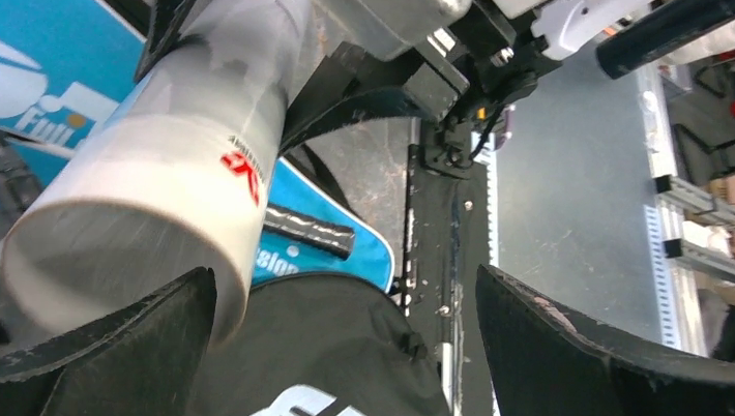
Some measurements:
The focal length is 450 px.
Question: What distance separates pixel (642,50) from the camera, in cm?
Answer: 73.1

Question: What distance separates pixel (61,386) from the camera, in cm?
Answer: 6.6

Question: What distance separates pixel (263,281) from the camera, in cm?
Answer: 33.9

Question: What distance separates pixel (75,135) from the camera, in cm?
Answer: 30.7

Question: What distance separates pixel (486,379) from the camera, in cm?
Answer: 46.6

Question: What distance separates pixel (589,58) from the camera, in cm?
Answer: 77.0

